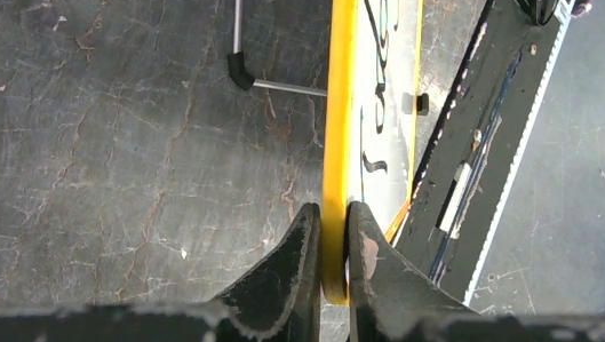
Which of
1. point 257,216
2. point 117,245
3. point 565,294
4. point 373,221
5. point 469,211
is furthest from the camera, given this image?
point 565,294

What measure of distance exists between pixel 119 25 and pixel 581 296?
617mm

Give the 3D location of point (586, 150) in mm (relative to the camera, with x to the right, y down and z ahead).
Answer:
(358, -26, 595)

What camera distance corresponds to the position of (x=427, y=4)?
42.2 centimetres

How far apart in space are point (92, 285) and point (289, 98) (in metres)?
0.17

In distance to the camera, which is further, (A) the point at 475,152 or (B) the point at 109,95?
(A) the point at 475,152

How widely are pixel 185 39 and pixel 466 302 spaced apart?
356mm

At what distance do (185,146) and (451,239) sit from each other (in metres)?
0.27

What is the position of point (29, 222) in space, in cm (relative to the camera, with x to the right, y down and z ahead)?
(-14.3, 2.7, 27.1)

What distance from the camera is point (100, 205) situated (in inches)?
11.40

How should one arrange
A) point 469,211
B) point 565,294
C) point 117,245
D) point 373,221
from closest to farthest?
point 373,221 < point 117,245 < point 469,211 < point 565,294

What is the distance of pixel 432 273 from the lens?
451 millimetres

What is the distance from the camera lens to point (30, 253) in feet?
0.89

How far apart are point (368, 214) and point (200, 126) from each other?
204 millimetres

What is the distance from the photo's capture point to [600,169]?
2.040ft

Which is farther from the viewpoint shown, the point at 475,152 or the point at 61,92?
the point at 475,152

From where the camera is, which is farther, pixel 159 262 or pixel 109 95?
pixel 159 262

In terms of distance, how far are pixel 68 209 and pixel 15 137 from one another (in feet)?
0.15

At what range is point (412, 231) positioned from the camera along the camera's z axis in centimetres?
43.2

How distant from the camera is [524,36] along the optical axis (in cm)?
50.4

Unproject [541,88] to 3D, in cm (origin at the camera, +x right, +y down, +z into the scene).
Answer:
(26.8, -9.2, 52.9)

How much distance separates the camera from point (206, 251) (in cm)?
32.7

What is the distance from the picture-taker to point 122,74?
290mm
